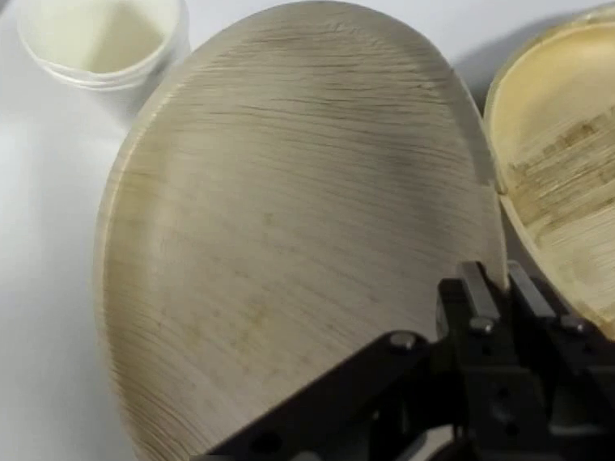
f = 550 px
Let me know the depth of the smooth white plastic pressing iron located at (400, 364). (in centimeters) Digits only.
smooth white plastic pressing iron not found
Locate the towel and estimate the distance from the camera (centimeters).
no towel in this image
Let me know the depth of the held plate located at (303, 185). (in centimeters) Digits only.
21.5
